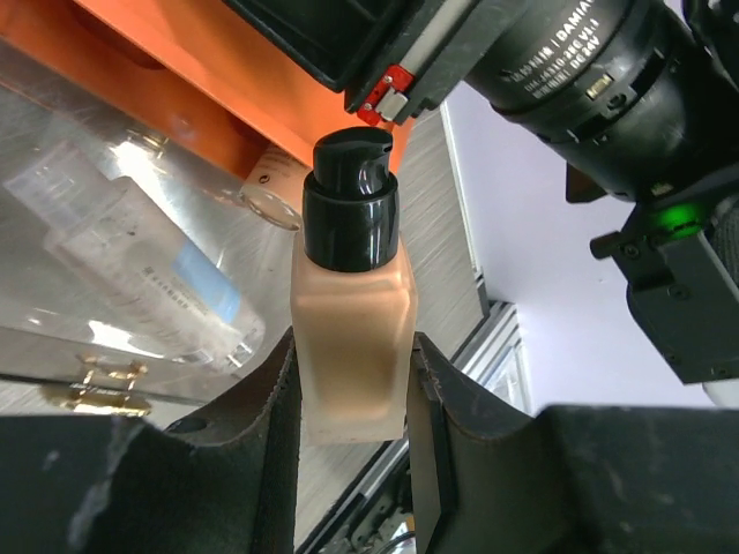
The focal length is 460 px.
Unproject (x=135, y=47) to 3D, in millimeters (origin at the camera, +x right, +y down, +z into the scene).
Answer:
(-100, -99, 192)

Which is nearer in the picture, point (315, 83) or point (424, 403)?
point (424, 403)

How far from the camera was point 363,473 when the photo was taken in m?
0.491

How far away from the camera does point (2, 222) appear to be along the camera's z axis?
233 millimetres

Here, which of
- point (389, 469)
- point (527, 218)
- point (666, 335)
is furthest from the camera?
point (527, 218)

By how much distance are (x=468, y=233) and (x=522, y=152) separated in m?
0.119

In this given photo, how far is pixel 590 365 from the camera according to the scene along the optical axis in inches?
26.78

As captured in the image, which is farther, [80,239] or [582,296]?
[582,296]

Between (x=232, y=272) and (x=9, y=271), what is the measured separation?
134 millimetres

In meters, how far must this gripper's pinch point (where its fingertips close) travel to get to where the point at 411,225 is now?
0.354

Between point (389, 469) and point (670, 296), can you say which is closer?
point (670, 296)

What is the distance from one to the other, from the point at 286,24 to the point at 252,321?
0.134m

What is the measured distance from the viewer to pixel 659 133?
0.152 metres

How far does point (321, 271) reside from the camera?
0.108 metres

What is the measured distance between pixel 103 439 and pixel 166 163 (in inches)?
11.50

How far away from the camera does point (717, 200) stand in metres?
0.153

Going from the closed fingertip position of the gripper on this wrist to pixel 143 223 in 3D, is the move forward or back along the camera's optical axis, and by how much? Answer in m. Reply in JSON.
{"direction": "forward", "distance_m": 0.027}

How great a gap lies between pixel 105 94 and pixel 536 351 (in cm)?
69.4

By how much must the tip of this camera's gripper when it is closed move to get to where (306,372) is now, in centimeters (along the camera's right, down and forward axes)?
(-1.4, 0.7, -2.8)

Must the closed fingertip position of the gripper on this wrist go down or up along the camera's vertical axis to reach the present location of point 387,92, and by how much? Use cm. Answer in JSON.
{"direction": "up", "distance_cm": 7.4}

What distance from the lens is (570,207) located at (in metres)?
0.558

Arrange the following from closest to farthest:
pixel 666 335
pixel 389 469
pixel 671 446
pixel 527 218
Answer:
pixel 671 446
pixel 666 335
pixel 389 469
pixel 527 218

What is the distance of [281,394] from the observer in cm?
9.4

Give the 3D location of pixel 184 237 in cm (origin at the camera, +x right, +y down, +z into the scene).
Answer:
(-8.0, -1.8, 19.3)

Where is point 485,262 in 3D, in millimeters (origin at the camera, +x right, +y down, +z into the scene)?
(176, -26, 695)

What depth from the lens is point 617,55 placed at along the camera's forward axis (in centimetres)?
13.8

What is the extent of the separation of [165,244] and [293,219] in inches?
2.83
